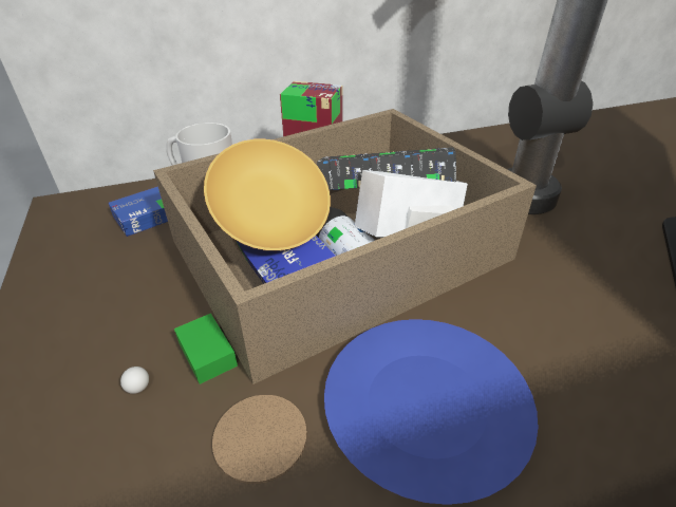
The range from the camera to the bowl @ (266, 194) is 62.1cm.
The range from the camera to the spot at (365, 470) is 41.2cm.
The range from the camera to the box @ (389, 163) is 61.2cm.
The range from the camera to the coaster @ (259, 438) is 44.8cm.
